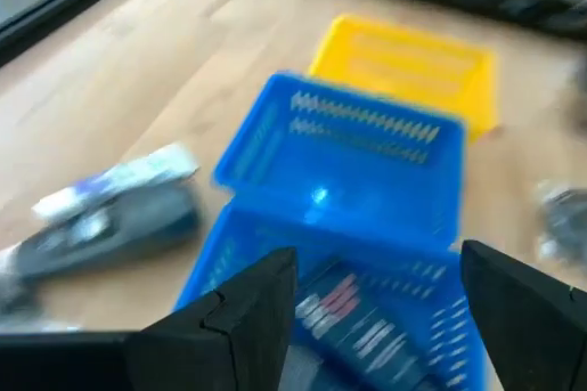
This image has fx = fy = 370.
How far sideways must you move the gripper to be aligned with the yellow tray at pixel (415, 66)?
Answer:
right by 6.1 centimeters
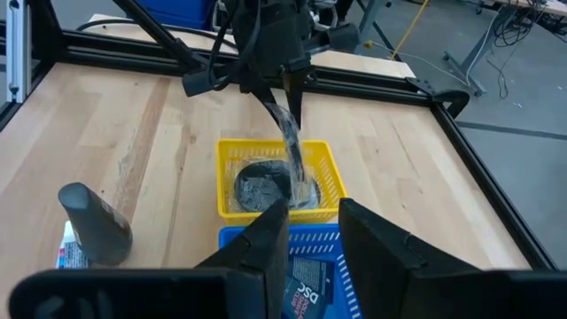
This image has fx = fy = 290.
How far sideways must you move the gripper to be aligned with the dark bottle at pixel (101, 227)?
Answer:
left by 16.3 centimeters
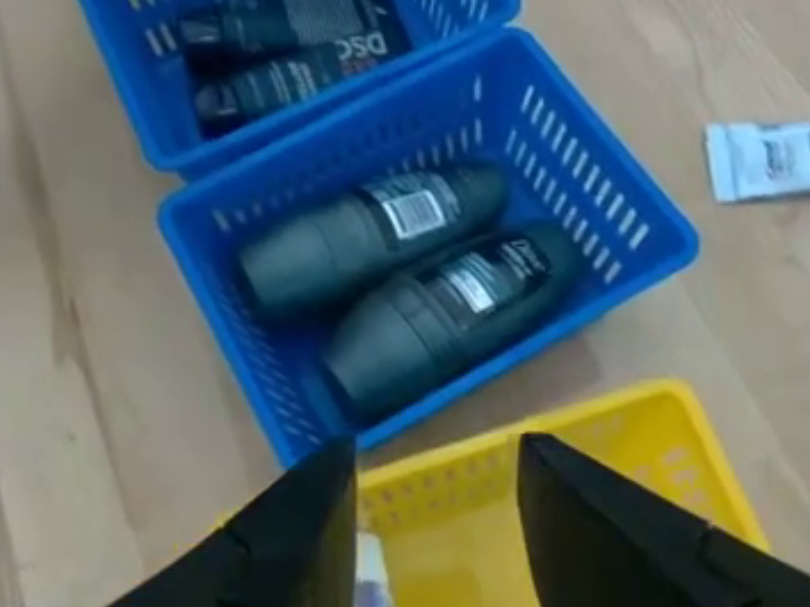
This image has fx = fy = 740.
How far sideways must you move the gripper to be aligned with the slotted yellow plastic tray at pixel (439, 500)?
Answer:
right by 1.5 centimeters
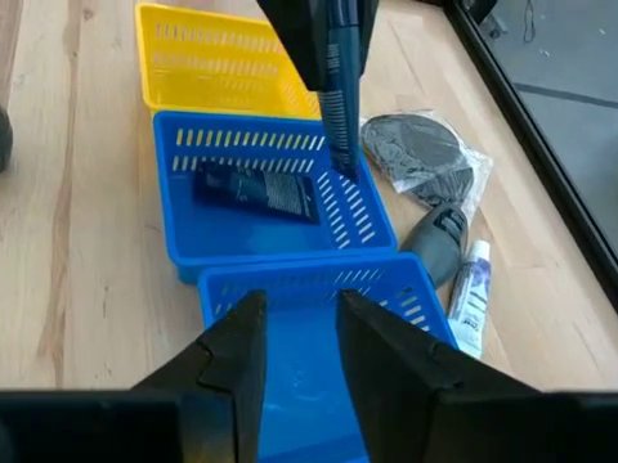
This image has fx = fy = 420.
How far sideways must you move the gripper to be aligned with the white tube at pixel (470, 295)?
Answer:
right by 15.9 centimeters
